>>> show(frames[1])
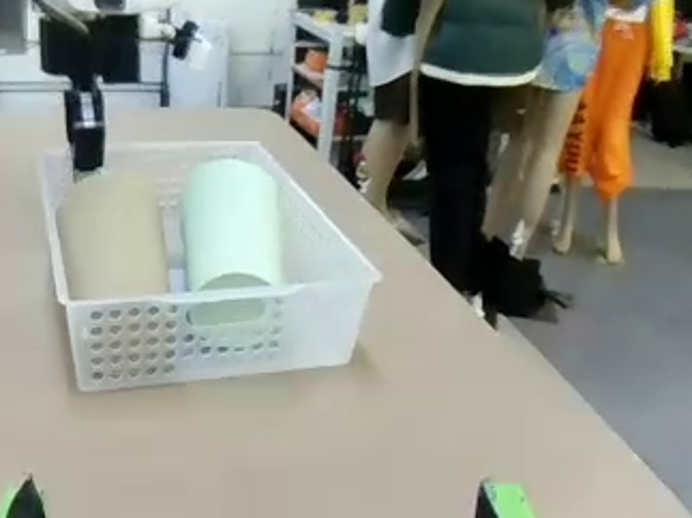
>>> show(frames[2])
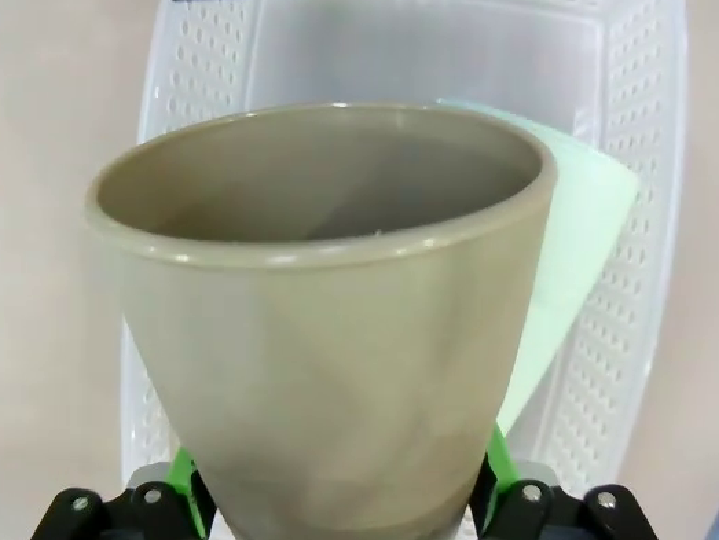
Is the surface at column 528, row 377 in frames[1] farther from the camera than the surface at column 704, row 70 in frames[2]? Yes.
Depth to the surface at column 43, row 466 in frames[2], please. About 307 millimeters.
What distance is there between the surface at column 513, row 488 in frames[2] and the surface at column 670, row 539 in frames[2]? About 245 millimeters.
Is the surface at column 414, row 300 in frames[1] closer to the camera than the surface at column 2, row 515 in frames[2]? No.
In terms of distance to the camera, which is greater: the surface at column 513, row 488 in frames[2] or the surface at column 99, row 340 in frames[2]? The surface at column 99, row 340 in frames[2].
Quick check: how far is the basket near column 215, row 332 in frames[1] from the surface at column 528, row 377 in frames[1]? About 236 millimeters.
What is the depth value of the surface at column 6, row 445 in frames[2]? About 312 millimeters.
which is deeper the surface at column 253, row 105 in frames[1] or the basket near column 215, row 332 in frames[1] The surface at column 253, row 105 in frames[1].
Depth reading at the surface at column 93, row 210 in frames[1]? About 535 millimeters.
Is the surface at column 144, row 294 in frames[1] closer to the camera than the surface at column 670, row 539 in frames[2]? No.
